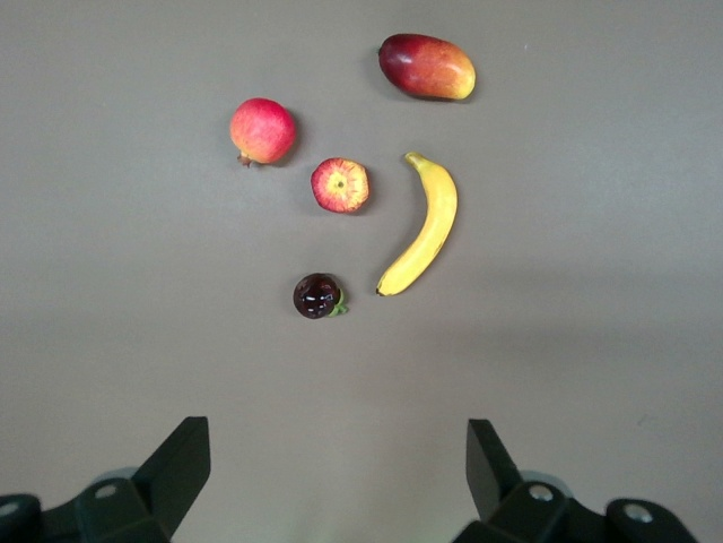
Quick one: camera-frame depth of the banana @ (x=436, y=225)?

roughly 55.3cm

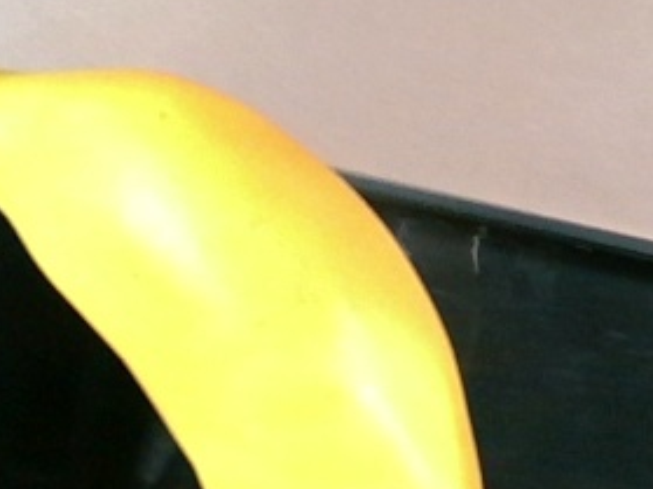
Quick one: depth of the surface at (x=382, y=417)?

roughly 11.6cm

